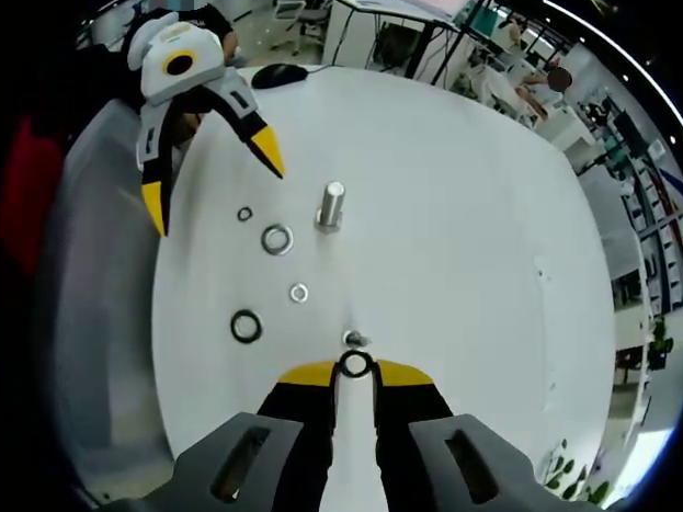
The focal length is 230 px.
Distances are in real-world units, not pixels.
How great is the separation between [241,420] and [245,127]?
0.20m

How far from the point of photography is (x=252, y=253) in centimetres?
24.1

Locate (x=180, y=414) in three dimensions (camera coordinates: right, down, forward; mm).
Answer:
(-184, 178, 169)

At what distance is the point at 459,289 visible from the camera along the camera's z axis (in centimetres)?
26.6

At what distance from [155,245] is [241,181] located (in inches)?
5.69

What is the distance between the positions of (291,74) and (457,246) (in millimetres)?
421

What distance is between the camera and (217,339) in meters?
0.21

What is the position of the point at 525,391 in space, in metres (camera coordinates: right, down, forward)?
(0.291, 0.214, 0.233)

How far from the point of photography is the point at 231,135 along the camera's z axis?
292 mm

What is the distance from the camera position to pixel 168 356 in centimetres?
18.9

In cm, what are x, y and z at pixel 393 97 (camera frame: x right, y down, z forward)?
(10.0, -31.7, 37.7)

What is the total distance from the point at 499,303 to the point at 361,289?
0.673 feet

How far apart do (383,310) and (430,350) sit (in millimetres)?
75

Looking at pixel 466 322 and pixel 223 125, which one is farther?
pixel 223 125

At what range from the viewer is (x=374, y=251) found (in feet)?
0.86

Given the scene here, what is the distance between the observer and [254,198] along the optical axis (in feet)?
0.86

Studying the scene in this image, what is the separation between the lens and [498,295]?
0.27m

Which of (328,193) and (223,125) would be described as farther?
(223,125)

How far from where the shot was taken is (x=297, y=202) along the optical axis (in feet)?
0.88

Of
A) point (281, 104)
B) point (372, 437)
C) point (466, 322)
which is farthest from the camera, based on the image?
point (281, 104)

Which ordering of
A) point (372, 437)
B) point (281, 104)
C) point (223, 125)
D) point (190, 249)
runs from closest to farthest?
point (372, 437)
point (190, 249)
point (223, 125)
point (281, 104)

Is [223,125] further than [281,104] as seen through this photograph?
No

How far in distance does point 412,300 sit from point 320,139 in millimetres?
252
